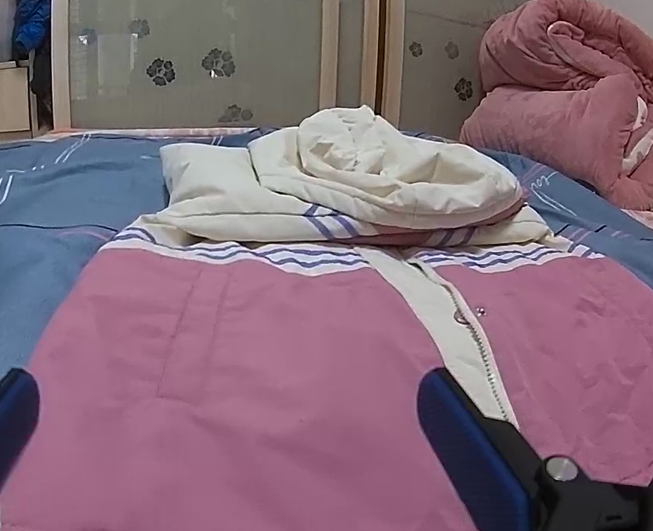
(1) From where this photo was taken, how far away is pixel <6, 7>? Round it.
Solution: 94cm
(2) From where this photo was taken, how far away is pixel <124, 492>? Round it.
Solution: 16cm
(3) From where this photo was taken, how far away is pixel <237, 506>? Round it.
Solution: 17cm
(4) From where this photo was taken, how far away is pixel <375, 480>? Round it.
Solution: 20cm
(5) From where this photo was taken, how far away is pixel <413, 50>? Round it.
Solution: 136cm
